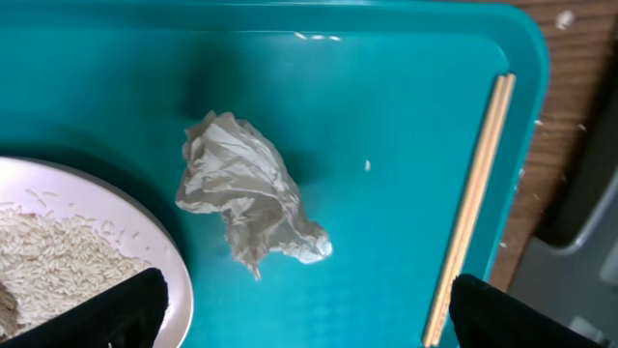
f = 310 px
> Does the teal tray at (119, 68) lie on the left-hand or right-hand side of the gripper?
left
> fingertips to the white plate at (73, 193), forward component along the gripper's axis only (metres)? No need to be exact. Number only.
0.08
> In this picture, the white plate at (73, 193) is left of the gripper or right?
left
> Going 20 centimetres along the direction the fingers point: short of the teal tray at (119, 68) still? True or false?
False
